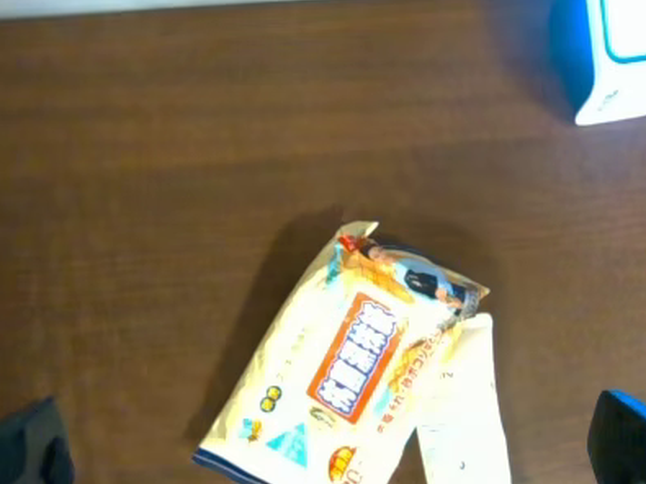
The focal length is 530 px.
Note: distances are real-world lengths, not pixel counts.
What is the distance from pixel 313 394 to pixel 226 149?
213 millimetres

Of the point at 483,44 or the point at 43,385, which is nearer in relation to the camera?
the point at 43,385

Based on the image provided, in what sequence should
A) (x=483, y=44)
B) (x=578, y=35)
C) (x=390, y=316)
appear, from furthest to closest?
(x=483, y=44) > (x=578, y=35) > (x=390, y=316)

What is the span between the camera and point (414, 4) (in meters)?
0.482

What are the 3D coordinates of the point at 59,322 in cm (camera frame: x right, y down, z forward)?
(-20.4, 6.3, 41.4)

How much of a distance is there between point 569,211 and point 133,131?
0.374 metres

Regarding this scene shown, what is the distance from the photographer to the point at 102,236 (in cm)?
43.0

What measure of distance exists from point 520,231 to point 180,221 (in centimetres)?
28.0

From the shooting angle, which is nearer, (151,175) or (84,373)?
(84,373)

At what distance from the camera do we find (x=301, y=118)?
17.94 inches

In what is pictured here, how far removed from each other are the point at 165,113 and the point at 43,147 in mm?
105

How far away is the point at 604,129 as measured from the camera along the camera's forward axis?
45.8cm

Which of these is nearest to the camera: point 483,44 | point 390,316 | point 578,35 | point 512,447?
point 390,316

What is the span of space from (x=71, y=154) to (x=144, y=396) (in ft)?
0.684

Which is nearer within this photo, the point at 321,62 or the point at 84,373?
the point at 84,373

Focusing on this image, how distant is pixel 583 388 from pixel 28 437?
41.7 cm

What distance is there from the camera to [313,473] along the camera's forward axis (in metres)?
0.366

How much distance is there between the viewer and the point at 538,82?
0.467m

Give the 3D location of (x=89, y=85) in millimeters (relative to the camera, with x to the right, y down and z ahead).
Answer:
(-202, -135, 459)

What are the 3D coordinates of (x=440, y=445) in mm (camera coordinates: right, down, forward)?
(82, 142, 369)

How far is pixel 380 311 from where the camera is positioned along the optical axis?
0.372 m

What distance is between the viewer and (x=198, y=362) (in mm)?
409

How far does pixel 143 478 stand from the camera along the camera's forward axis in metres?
0.389
